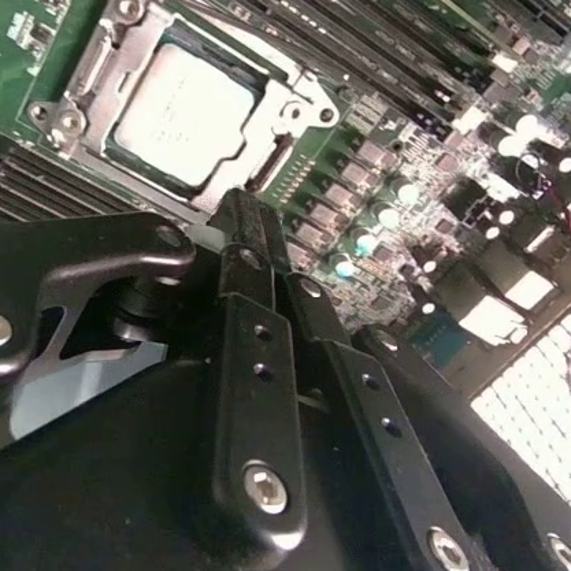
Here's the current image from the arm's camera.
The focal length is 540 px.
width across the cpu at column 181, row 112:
4 cm.
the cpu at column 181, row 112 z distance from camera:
20 cm.
